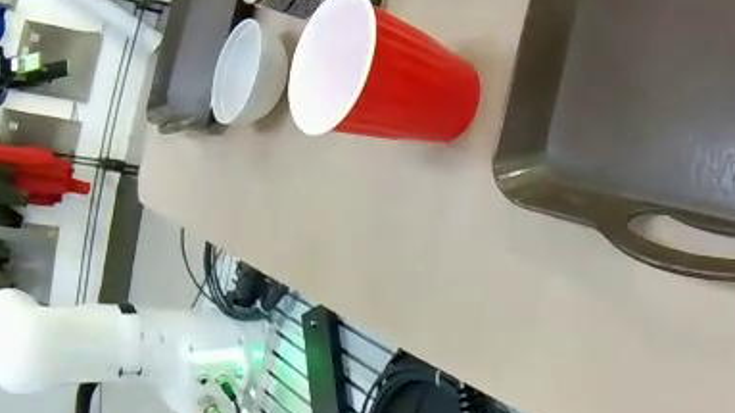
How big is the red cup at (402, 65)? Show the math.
True size ≈ 13.1 cm
Opposite edges: (293, 60), (475, 69)
Size in the image = sqrt((475 - 293)^2 + (69 - 60)^2) = 182 px
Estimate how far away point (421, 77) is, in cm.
43.2
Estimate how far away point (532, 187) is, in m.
0.417
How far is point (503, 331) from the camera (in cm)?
44.9
